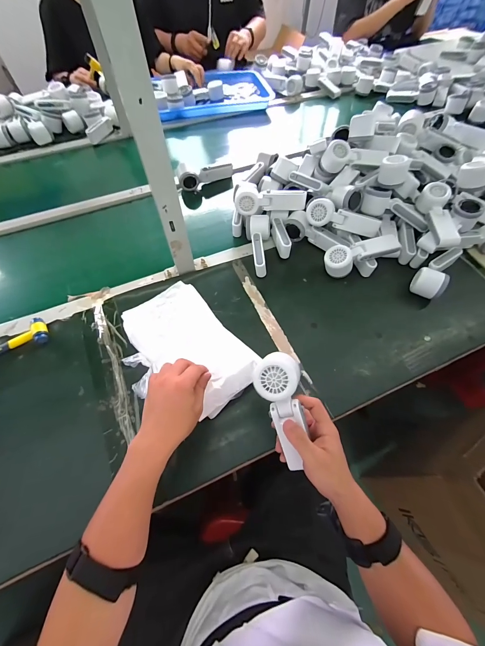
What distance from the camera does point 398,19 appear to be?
1363 mm

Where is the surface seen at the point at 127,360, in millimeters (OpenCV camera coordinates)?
(-195, 63, 464)

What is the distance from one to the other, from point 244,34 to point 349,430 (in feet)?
5.795

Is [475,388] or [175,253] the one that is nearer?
[175,253]

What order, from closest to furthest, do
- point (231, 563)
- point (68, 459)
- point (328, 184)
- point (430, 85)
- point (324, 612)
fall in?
point (324, 612) < point (68, 459) < point (231, 563) < point (328, 184) < point (430, 85)

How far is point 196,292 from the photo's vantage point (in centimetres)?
54.7

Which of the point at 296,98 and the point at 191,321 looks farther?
the point at 296,98

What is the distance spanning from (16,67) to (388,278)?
2.585 metres

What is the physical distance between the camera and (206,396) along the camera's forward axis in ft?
1.486

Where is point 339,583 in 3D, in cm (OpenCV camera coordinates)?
(16.9, 45.4, 47.8)

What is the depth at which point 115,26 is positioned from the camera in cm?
29.1

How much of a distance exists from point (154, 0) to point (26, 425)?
1.853m

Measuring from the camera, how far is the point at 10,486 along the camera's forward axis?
1.418 feet

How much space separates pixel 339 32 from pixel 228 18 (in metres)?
0.567

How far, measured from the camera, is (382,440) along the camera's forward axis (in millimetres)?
1245

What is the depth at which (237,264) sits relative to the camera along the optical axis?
64.7 cm

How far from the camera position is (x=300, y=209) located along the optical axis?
661 millimetres

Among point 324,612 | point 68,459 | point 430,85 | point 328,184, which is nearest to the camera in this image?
point 324,612

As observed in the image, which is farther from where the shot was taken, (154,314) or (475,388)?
(475,388)

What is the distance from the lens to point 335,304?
1.968 ft

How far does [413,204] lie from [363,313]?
1.109ft

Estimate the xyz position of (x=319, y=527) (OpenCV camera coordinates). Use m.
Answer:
(0.143, 0.380, 0.510)

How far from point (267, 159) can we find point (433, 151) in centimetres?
43.5
